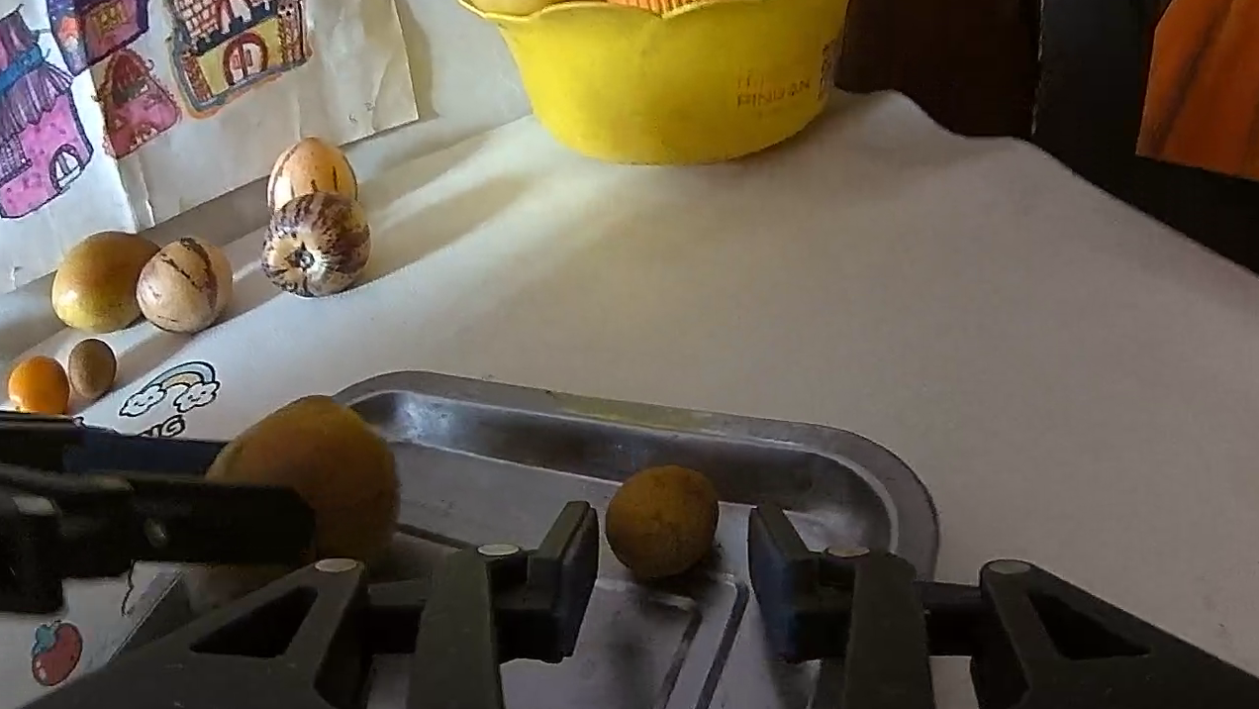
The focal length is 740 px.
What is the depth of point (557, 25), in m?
0.30
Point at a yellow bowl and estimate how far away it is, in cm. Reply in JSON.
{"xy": [665, 97], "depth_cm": 32.3}
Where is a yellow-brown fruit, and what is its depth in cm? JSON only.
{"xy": [99, 278], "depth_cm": 29.7}
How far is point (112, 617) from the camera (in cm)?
17.9
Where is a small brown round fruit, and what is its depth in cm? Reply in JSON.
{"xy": [662, 520], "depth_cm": 16.8}
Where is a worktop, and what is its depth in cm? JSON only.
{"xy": [862, 305], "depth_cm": 26.7}
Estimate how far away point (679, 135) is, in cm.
34.1
